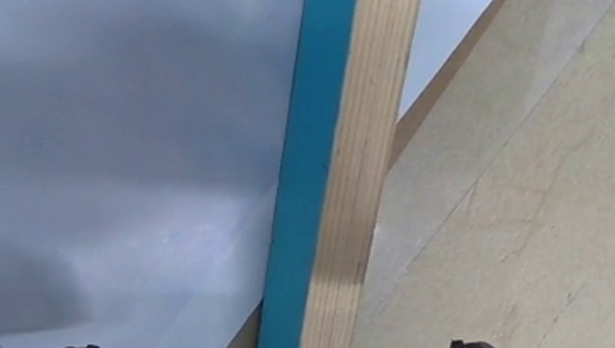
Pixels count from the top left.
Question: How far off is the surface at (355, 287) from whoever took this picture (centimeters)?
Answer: 17

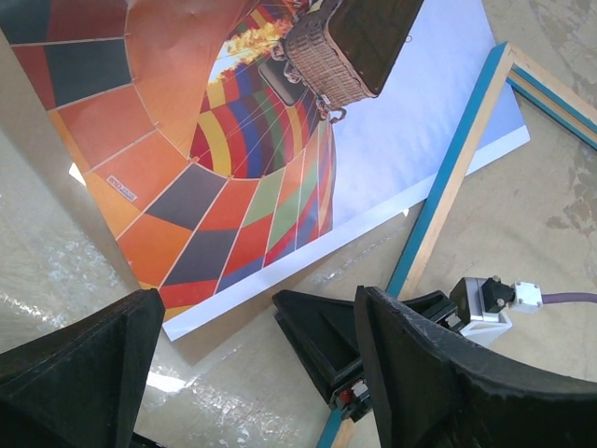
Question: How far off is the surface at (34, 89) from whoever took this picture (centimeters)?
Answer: 27

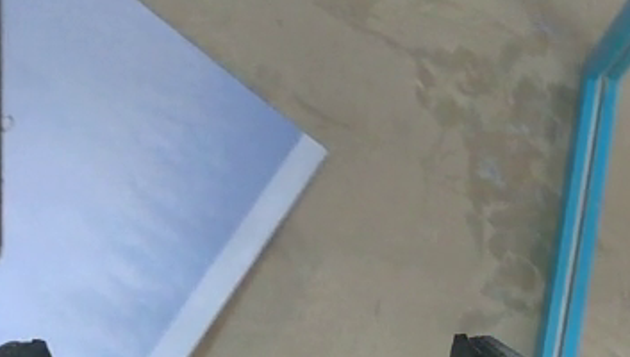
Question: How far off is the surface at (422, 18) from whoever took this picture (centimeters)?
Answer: 46

